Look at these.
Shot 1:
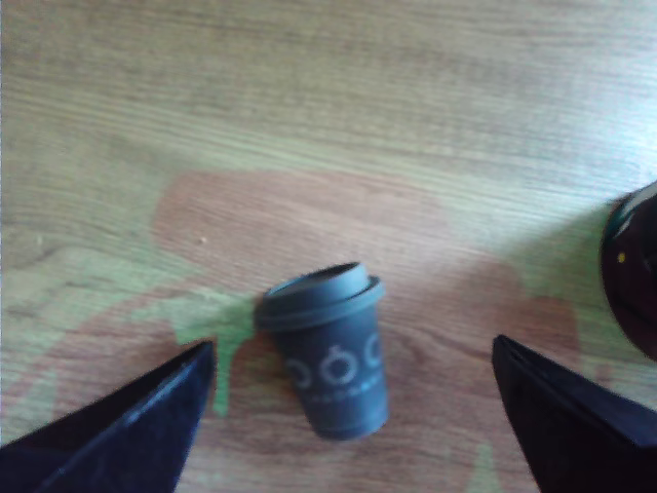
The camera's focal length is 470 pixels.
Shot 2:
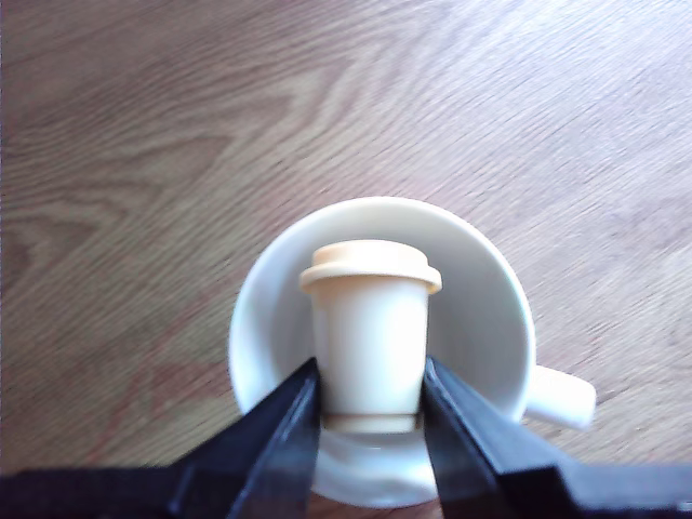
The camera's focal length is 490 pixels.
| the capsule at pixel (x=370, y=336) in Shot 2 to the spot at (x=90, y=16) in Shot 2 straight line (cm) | 24.4 |
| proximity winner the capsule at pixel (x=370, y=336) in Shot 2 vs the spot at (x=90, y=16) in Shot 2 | capsule at pixel (x=370, y=336) in Shot 2 |
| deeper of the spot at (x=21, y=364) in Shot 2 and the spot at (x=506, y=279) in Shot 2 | spot at (x=21, y=364) in Shot 2 |
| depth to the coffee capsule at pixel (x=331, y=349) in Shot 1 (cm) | 11.6 |
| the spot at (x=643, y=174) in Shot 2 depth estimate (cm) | 22.8 |
